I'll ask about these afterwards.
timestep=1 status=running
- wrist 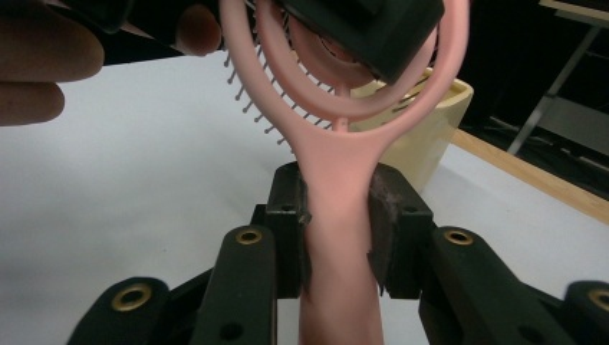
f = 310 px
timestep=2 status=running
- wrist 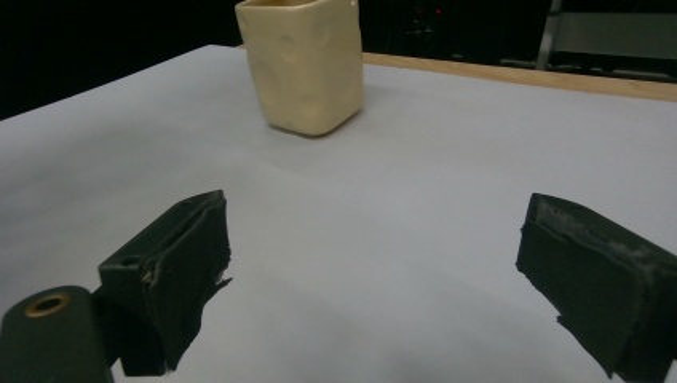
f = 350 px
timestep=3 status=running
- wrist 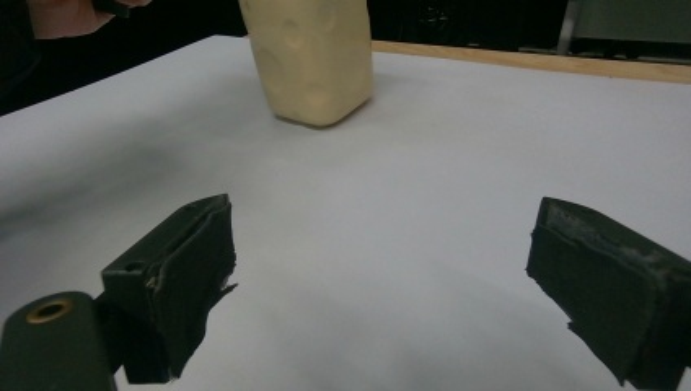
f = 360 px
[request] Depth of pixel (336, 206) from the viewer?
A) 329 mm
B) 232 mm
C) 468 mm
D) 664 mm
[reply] B) 232 mm
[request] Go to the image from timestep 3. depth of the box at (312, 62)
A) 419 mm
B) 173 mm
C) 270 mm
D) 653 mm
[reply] C) 270 mm
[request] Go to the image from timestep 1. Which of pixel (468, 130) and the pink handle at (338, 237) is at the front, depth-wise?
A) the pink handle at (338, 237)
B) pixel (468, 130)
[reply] A) the pink handle at (338, 237)
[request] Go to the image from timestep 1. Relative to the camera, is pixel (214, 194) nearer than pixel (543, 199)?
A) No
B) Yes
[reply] B) Yes
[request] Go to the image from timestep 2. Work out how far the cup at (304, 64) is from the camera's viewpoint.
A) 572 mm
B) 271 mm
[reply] B) 271 mm
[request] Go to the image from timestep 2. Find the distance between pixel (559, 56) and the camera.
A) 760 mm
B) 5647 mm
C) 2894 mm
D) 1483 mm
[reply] D) 1483 mm
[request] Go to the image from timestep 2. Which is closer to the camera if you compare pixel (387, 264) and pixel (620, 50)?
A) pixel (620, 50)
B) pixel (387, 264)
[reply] B) pixel (387, 264)
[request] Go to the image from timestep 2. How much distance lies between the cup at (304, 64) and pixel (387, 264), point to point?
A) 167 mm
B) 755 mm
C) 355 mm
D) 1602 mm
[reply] A) 167 mm
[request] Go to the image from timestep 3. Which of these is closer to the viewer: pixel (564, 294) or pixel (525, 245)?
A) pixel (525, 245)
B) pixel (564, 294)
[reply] B) pixel (564, 294)
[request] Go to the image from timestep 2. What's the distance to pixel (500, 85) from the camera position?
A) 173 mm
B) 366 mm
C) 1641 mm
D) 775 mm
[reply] B) 366 mm
